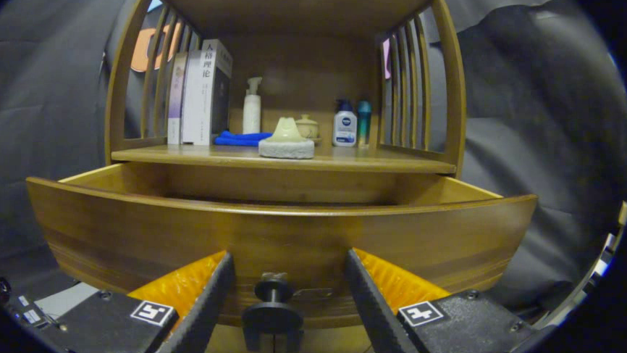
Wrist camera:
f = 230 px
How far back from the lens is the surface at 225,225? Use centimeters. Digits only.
13.4
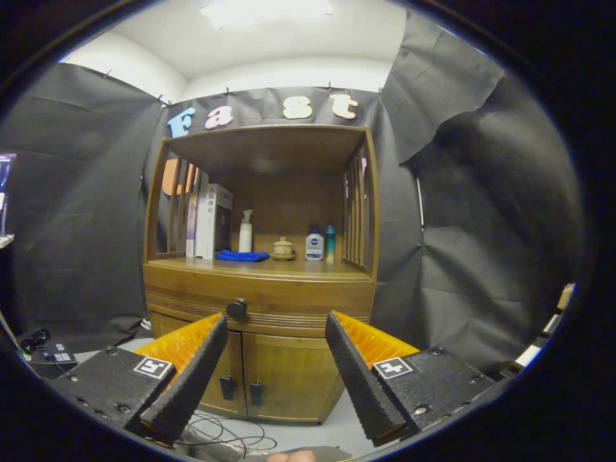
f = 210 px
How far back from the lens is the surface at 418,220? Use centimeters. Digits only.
98.4
